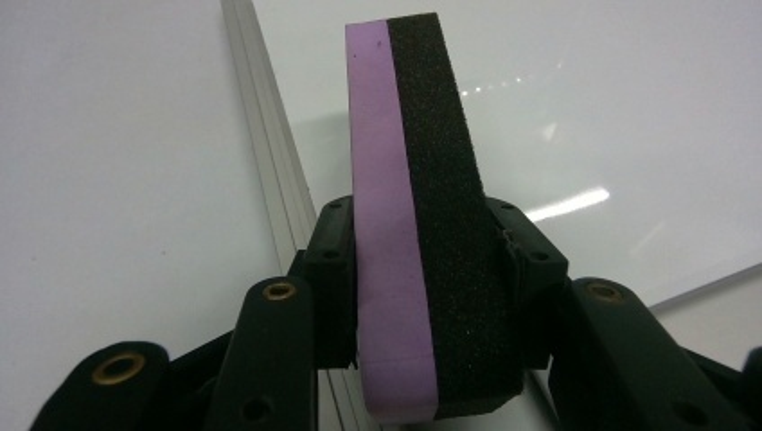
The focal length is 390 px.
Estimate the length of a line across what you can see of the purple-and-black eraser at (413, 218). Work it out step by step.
Actual size ≈ 3.0 cm
Endpoints: (354, 227), (486, 209)
Size in pixels = √((486 − 354)² + (227 − 209)²) = 133 px
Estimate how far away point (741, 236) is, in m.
0.13
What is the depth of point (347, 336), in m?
0.08
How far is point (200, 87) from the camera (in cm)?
20.2
